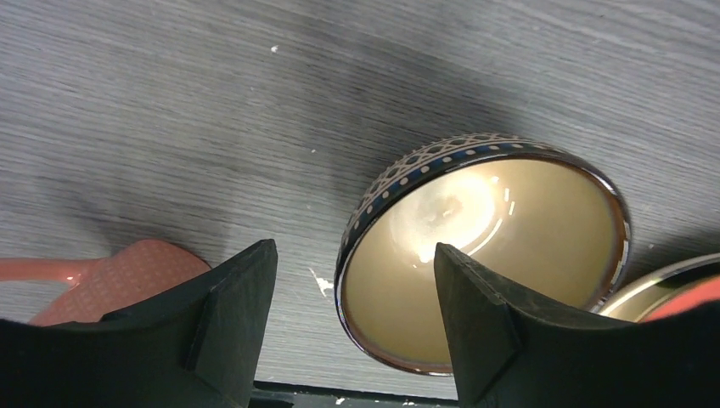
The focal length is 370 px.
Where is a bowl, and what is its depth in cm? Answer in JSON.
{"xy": [491, 193], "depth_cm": 16.8}
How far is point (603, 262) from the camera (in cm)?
14.3
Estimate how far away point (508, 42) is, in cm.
14.9
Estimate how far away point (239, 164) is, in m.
0.168
